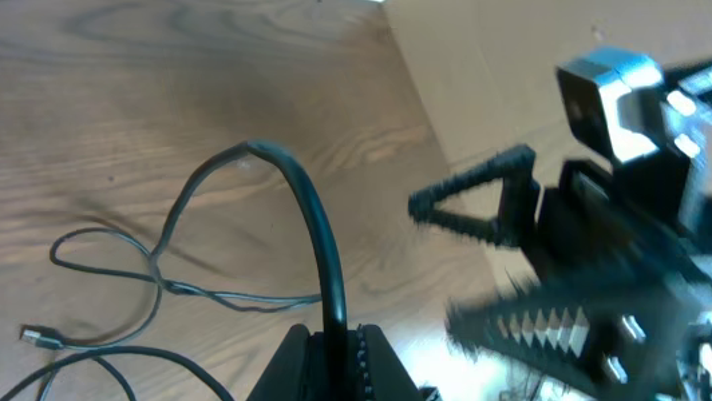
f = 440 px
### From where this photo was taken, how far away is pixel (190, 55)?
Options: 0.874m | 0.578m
0.578m

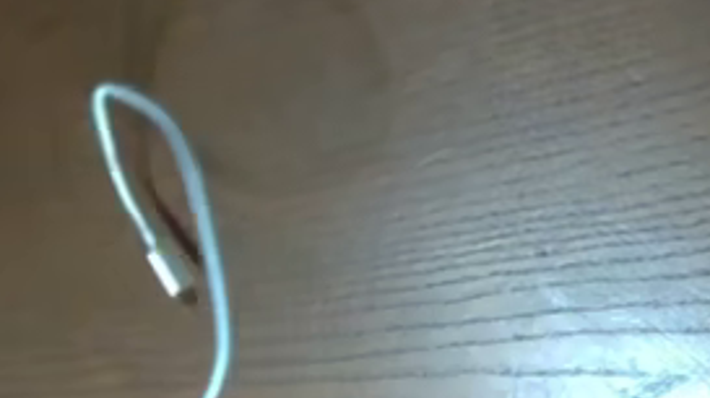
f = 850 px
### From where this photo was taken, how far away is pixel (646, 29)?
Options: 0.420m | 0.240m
0.240m

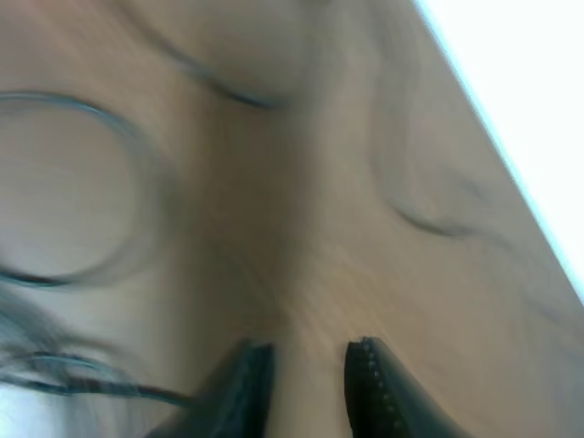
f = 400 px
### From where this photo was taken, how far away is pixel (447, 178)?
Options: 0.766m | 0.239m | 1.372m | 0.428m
0.428m

